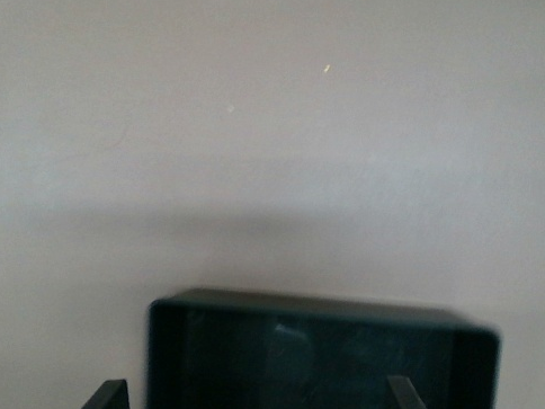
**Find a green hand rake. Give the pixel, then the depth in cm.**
Green hand rake not visible

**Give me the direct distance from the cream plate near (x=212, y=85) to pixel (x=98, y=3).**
No cream plate in view

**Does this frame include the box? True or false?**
True

